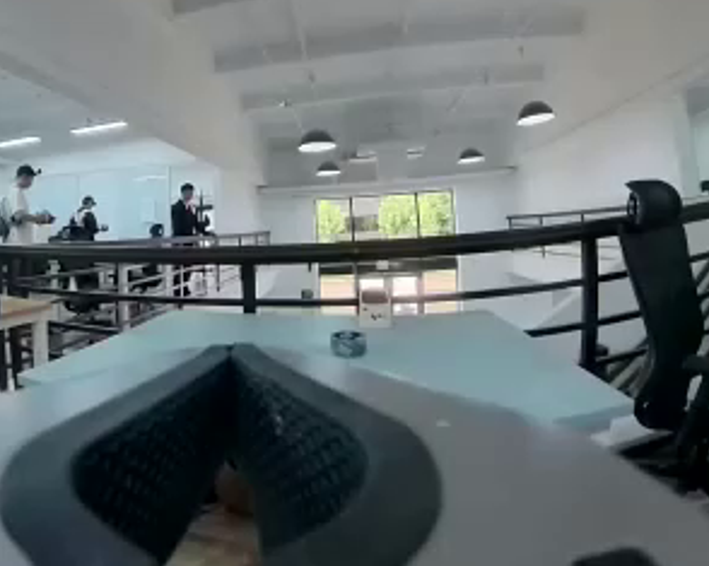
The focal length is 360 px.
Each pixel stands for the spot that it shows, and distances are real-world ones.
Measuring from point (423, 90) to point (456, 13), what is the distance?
1.668 metres

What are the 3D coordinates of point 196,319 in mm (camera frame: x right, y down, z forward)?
(-579, 161, 1329)

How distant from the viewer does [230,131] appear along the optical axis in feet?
17.206

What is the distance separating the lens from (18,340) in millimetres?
1535

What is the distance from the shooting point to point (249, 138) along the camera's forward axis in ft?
19.650

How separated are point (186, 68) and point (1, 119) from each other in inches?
147.84

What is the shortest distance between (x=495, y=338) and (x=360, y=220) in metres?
5.714

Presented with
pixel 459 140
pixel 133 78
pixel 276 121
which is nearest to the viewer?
pixel 133 78

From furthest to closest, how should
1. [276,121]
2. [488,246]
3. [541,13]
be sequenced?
[276,121] > [541,13] > [488,246]

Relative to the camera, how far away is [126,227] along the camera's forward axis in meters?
4.973

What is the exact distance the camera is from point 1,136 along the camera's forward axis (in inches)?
151.39

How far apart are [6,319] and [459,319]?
5.805 ft

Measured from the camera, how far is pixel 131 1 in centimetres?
234.0

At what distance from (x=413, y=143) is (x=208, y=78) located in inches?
161.58

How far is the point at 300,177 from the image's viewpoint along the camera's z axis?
6.671 m

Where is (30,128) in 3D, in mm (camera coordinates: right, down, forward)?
(-5445, -2332, 4154)

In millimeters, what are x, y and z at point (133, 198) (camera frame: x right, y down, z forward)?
(-3470, -1200, 4988)

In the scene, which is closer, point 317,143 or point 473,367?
point 473,367

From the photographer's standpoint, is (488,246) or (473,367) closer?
(473,367)

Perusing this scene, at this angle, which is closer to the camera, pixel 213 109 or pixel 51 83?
pixel 51 83

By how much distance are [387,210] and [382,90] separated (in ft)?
7.069

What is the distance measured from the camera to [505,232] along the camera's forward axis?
1.513m

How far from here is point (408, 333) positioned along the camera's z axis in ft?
3.946
